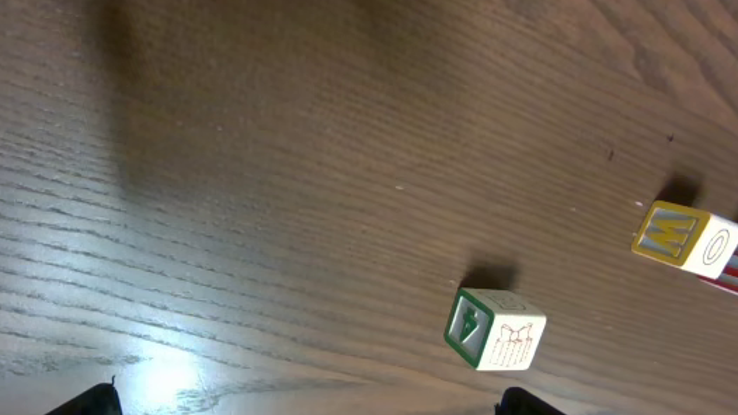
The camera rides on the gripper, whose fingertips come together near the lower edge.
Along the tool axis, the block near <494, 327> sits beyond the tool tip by 9.5 centimeters.
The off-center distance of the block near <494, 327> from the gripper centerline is 8.3 centimeters right.
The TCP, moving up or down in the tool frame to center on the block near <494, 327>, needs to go 4.8 centimeters down.
